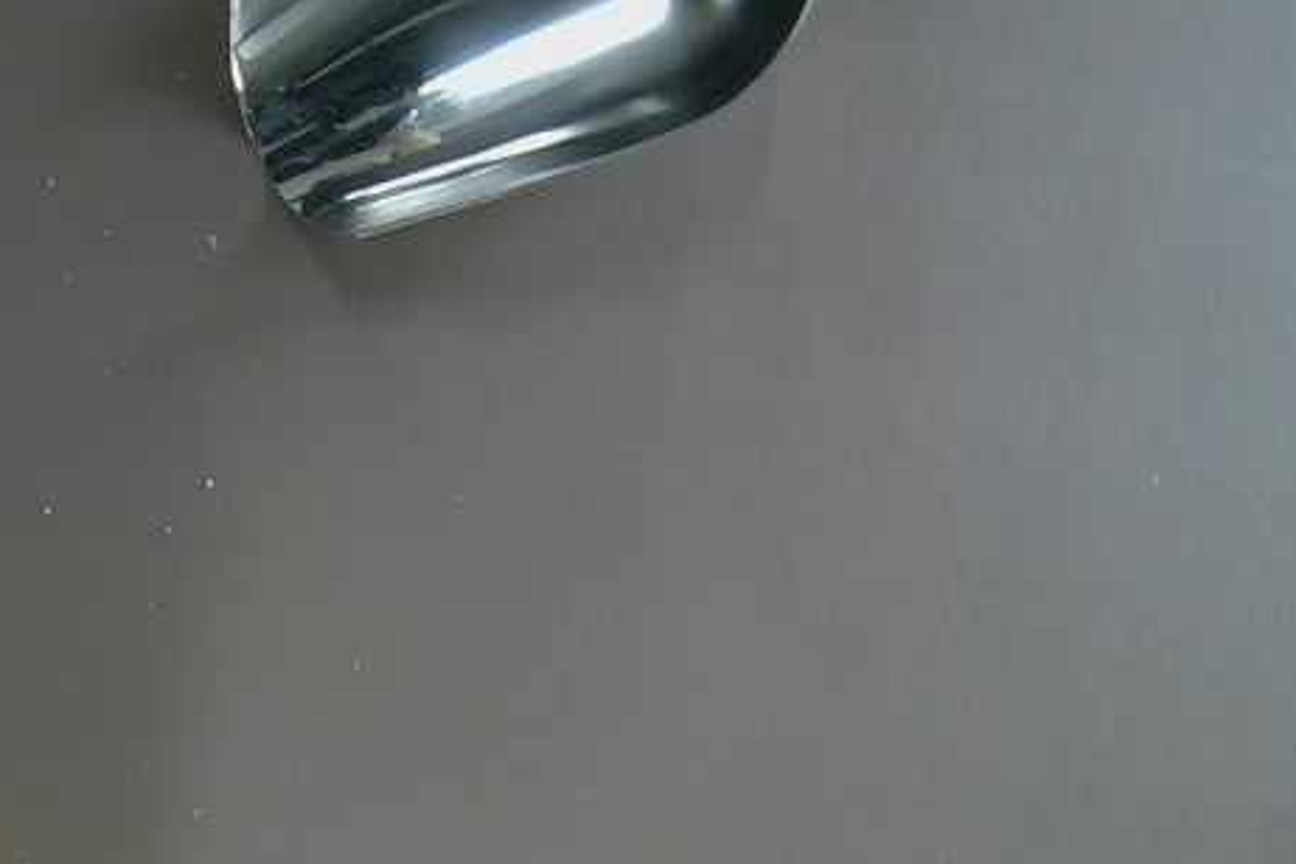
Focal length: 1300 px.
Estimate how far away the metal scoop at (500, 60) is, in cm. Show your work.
Physical size: about 13.2 cm
Endpoints: (231, 60), (770, 60)
Size in pixels = 770 - 231 = 539 px
Distance = focal length * physical size / size in pixels = 1300 * 13.2 / 539 = 31.8 cm
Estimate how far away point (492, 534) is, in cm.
34.4
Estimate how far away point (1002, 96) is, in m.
0.342
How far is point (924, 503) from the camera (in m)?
0.346
